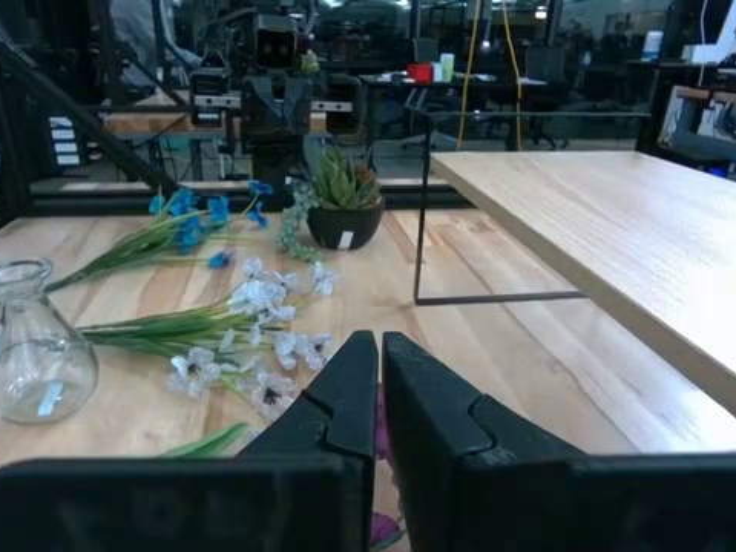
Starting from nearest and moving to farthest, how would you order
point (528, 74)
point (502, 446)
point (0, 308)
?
point (502, 446) → point (0, 308) → point (528, 74)

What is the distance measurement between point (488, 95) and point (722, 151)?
1.738 m

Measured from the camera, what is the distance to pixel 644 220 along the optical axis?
0.912 feet

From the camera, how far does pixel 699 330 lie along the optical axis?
6.83 inches

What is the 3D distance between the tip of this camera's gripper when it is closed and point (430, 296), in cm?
39.9

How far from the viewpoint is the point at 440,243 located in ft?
2.087

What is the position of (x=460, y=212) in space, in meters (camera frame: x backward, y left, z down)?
(-0.748, -0.136, -0.094)

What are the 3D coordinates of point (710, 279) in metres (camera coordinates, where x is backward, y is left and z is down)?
(-0.210, -0.139, 0.001)

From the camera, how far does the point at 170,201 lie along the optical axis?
627 millimetres

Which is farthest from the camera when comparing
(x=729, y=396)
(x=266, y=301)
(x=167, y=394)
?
(x=266, y=301)

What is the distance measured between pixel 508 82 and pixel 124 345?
4312 millimetres

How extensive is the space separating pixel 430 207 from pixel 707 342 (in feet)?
2.004

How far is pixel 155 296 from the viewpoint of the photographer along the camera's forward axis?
482 millimetres

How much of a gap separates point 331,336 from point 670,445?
252 mm

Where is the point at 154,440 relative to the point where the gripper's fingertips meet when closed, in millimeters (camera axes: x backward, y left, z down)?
(-200, 140, 86)

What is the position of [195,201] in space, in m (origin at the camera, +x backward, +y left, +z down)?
(-0.637, 0.223, -0.096)

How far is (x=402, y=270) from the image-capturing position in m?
0.554

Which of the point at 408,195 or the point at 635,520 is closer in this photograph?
the point at 635,520

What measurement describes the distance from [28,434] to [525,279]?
46.2 cm

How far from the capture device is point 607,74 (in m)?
4.194

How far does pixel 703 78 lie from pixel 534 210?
380.0cm

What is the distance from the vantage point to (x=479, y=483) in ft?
0.176

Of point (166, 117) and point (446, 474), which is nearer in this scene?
point (446, 474)

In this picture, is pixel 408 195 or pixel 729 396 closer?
pixel 729 396

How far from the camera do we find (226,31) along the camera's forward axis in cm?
53.8

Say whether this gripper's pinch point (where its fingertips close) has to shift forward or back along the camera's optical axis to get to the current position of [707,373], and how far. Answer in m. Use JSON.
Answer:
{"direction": "forward", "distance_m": 0.047}

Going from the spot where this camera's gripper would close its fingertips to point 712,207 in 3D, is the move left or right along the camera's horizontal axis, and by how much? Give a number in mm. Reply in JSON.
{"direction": "right", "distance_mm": 196}
